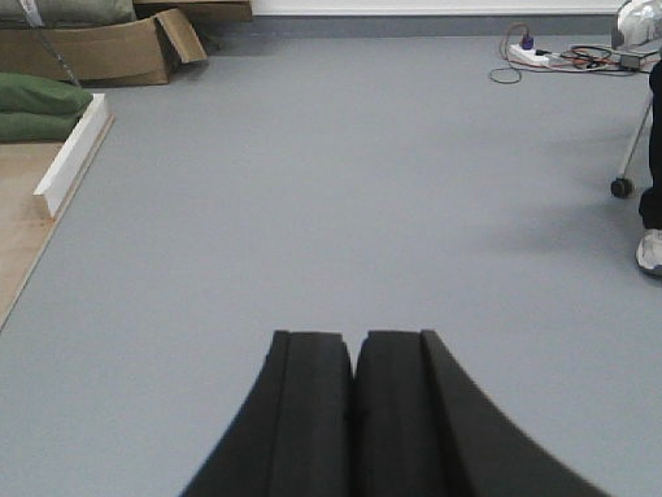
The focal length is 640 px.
How far away does pixel (x=94, y=231) sit from the point where this was shot?

About 5.7 feet from the camera.

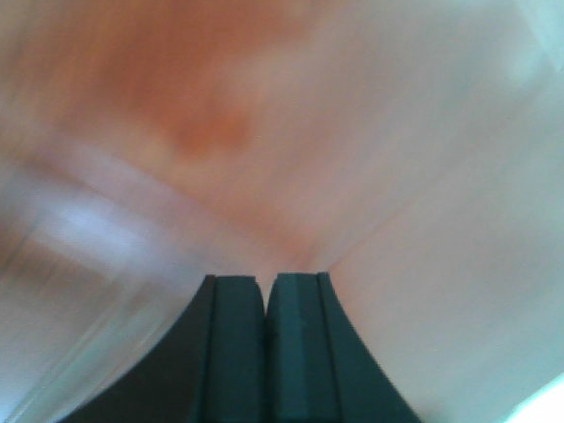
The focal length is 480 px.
How far away does pixel (x=345, y=165) sit from the point where this was shot?

About 0.6 feet from the camera.

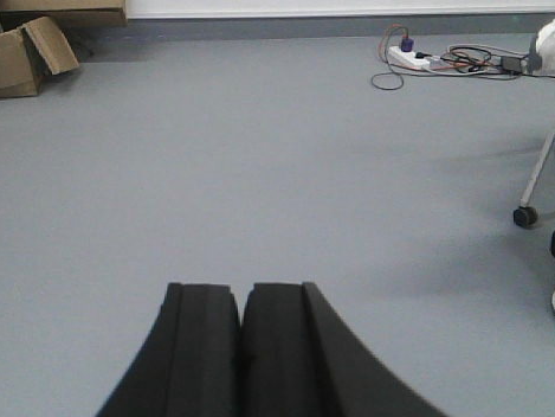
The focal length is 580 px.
How far away does pixel (x=367, y=106) sit from the point where this was shot?

About 7.4 feet from the camera.

